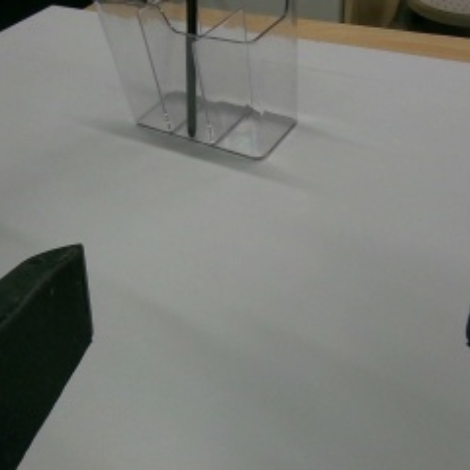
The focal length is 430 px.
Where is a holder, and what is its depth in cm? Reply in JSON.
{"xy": [263, 67], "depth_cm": 26.0}
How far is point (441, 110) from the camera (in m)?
0.323
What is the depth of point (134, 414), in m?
0.191
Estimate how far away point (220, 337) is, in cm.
21.3
